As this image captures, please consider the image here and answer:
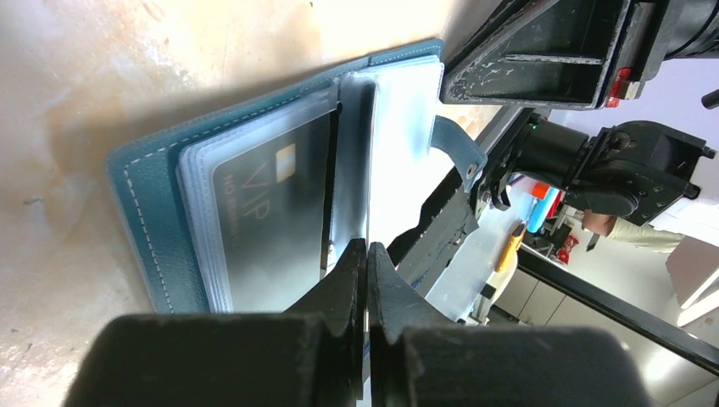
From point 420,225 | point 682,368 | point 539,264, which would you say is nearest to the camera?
point 420,225

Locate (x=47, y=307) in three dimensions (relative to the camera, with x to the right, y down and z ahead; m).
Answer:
(-0.079, 0.026, 0.090)

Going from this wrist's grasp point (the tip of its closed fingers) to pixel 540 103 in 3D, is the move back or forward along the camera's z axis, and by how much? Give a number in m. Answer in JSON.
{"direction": "forward", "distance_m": 0.046}

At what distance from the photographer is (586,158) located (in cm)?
35.6

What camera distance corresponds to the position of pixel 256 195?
0.397ft

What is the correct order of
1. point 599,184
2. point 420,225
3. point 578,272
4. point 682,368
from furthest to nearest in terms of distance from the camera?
point 578,272
point 682,368
point 599,184
point 420,225

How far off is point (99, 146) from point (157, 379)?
0.244 ft

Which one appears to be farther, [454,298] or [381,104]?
[454,298]

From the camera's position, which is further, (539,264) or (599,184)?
(539,264)

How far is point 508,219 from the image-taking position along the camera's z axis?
646 mm

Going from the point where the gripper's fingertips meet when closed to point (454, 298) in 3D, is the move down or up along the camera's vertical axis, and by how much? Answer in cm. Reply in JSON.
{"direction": "down", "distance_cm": 12.9}

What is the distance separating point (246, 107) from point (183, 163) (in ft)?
0.09

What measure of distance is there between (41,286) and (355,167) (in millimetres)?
103

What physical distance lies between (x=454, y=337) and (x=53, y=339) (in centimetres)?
11.2

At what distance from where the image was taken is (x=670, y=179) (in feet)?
1.00

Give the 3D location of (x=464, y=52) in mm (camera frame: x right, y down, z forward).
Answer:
(53, -81, 194)

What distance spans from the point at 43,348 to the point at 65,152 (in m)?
0.06

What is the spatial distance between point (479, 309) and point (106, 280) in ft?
2.64

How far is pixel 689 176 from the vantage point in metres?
0.31

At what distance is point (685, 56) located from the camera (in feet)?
0.70

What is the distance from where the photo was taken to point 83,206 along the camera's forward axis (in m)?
0.09

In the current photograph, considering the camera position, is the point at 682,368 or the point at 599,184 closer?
the point at 599,184

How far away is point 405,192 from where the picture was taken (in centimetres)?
19.8

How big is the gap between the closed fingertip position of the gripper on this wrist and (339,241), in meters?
0.02

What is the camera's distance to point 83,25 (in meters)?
0.07

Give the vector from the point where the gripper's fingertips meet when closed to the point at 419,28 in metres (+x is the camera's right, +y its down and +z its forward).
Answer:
(0.024, -0.098, 0.015)

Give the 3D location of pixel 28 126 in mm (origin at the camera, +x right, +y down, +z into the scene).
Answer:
(-67, -15, 72)
